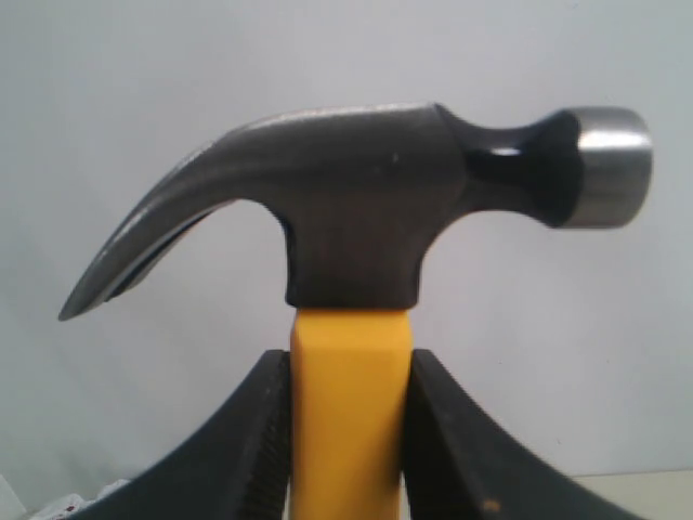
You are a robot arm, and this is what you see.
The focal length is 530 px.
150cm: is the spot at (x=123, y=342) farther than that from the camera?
No
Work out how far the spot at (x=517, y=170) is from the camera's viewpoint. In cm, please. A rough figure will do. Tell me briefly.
About 9cm from the camera.
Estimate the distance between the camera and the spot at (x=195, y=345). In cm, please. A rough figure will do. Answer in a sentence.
It's 60cm away.
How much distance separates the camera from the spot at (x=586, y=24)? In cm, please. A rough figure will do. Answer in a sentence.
That's 40cm.
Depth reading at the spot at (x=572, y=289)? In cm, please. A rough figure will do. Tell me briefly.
Estimated at 47cm.
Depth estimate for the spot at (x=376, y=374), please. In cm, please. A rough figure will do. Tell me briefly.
Close to 10cm.
